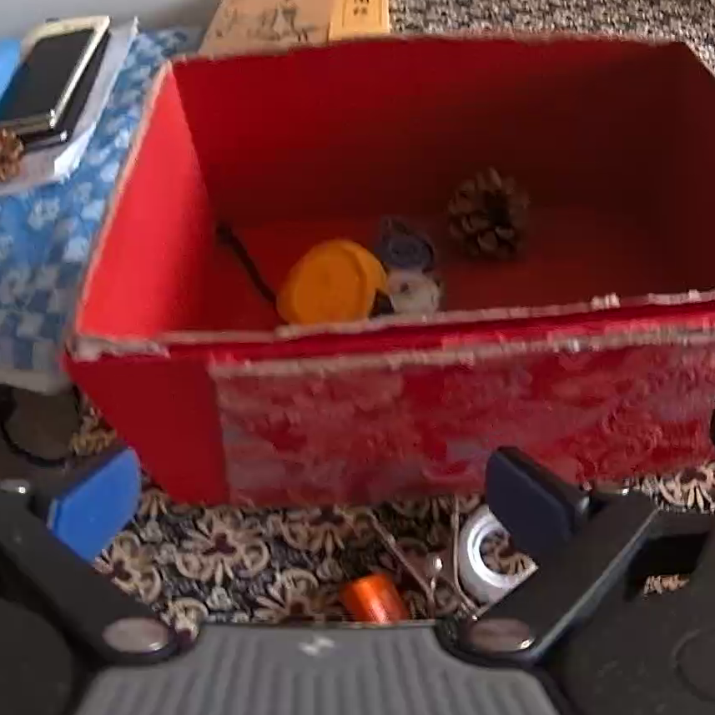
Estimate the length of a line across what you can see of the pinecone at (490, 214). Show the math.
Actual size ≈ 4.5 cm
Edges: (446, 207), (525, 221)
Size in the image = √((525 − 446)² + (221 − 207)²) = 80 px
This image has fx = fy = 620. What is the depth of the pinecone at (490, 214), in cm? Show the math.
Depth = focal length × actual size / size in the image = 620 × 4.5 / 80 = 34.9 cm
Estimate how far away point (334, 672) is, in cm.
5.5
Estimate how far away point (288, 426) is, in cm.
20.7
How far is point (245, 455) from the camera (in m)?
0.226
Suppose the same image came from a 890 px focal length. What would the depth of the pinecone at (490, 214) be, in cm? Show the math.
Depth = focal length × actual size / size in the image = 890 × 4.5 / 80 = 50.1 cm
